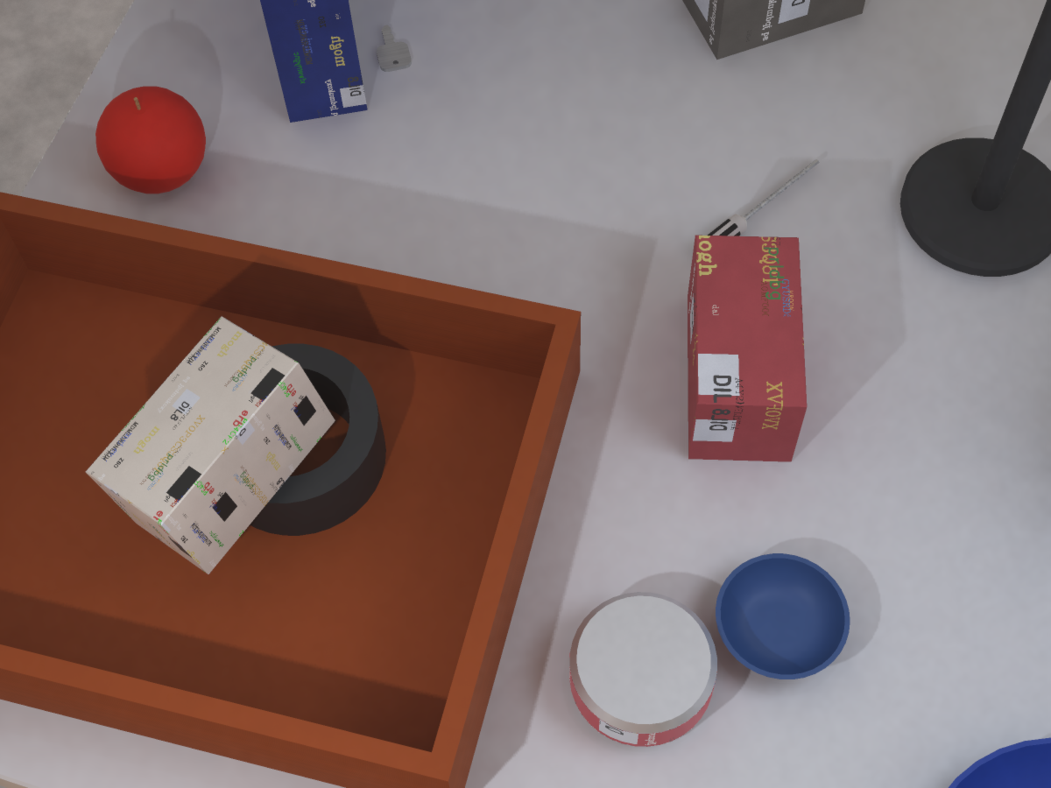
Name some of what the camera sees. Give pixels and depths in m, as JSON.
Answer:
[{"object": "can", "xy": [642, 669], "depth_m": 0.887}, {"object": "key", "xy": [392, 52], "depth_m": 1.155}]

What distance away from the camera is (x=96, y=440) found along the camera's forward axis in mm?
1003

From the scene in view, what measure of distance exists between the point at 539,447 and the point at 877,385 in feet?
0.807

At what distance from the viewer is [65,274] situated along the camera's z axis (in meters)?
1.061

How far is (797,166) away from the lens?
1099 mm

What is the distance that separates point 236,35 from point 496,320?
14.30 inches

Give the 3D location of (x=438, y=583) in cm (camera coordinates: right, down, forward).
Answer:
(-5.3, 11.6, 95.0)

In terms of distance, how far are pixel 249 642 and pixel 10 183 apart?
3.970 feet

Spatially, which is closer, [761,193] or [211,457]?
[211,457]

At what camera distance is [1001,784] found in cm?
86.8

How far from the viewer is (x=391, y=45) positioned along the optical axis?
1158 millimetres

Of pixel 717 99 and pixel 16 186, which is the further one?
pixel 16 186

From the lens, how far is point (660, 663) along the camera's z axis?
889mm

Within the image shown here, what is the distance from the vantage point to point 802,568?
3.058ft

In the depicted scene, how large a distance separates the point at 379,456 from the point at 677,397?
0.651 ft

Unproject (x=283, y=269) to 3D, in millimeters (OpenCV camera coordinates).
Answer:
(-153, -79, 979)

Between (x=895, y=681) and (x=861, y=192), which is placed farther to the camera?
(x=861, y=192)

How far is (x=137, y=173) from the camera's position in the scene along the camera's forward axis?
1056 millimetres
